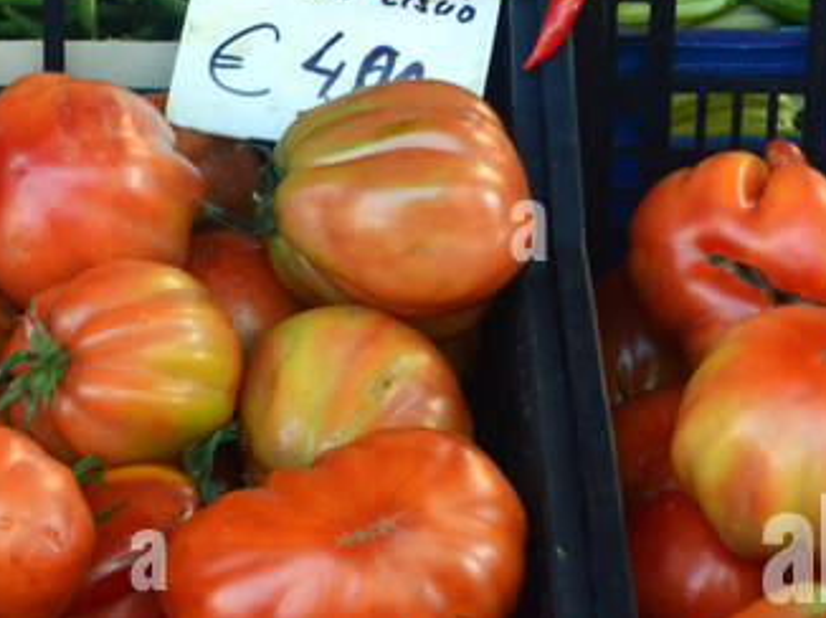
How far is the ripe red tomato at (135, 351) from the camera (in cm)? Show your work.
Endpoints: (0, 366), (244, 366)
Physical size ~ 16.4 cm
Size in the image = 244 - 0 = 244 px
Focal length ~ 2790 px
Distance from the camera = focal length * physical size / size in the image = 2790 * 16.4 / 244 = 187.5 cm
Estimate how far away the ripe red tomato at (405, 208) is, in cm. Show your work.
Endpoints: (269, 218), (541, 219)
Physical size ~ 18.7 cm
Size in the image = sqrt((541 - 269)**2 + (219 - 218)**2) = 272 px
Distance from the camera = focal length * physical size / size in the image = 2790 * 18.7 / 272 = 191.8 cm
